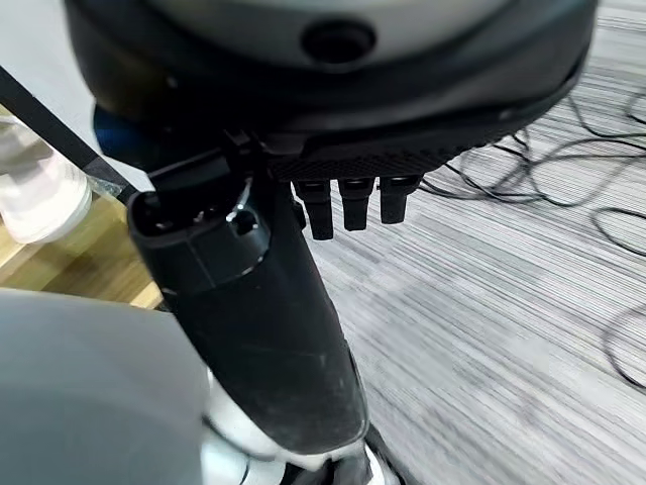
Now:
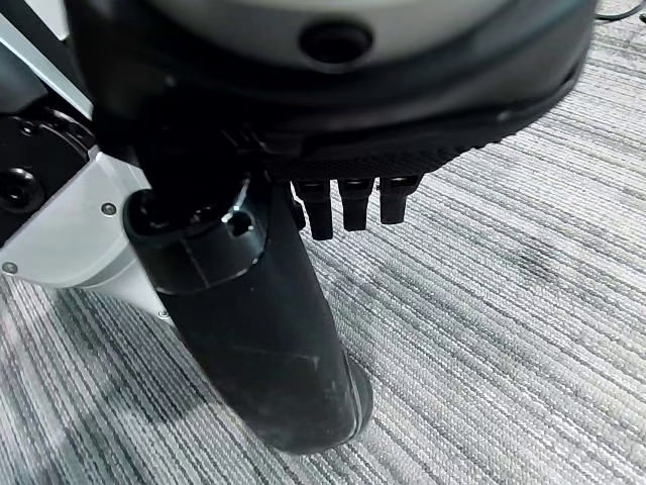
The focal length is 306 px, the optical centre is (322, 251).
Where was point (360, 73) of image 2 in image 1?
on the gripper
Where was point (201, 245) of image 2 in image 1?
on the gripper
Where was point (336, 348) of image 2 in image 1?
on the gripper
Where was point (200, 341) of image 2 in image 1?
on the gripper
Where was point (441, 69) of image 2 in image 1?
on the gripper
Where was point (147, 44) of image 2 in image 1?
on the gripper
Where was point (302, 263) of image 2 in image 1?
on the gripper
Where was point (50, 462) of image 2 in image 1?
out of view
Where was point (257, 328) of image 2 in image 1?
on the gripper
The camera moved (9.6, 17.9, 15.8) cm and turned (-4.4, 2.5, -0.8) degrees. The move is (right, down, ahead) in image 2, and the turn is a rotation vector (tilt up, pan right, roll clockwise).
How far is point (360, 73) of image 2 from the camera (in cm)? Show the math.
Match in image 1: it moves with the camera, so can't triangulate
Depth by eye ~ 4.5 cm
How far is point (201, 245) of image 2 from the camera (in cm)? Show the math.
Match in image 1: it moves with the camera, so can't triangulate
Depth by eye ~ 5.9 cm
